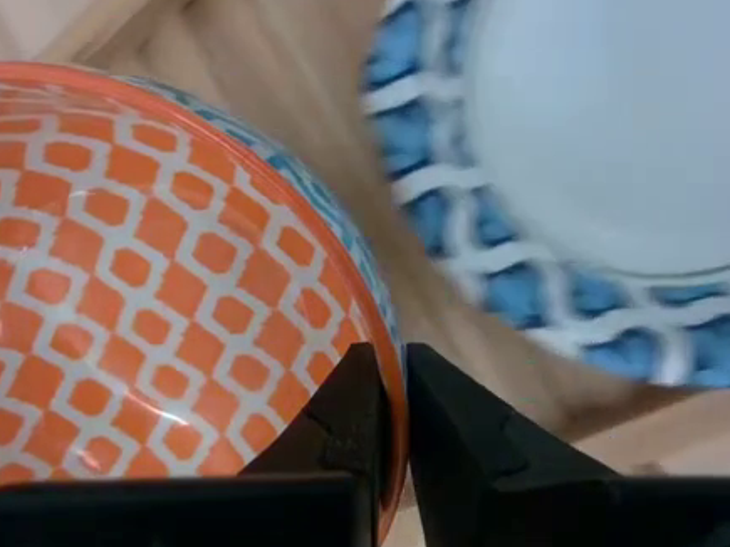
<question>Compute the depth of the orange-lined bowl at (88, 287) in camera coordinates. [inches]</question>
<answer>roughly 5.5 in</answer>
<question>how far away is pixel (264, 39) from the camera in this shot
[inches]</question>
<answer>roughly 8.7 in</answer>
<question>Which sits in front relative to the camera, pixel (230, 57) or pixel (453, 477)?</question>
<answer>pixel (453, 477)</answer>
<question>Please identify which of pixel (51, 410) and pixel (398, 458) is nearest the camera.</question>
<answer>pixel (398, 458)</answer>
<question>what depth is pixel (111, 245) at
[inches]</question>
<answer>roughly 5.4 in</answer>
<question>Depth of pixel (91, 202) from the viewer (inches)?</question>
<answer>roughly 5.2 in</answer>
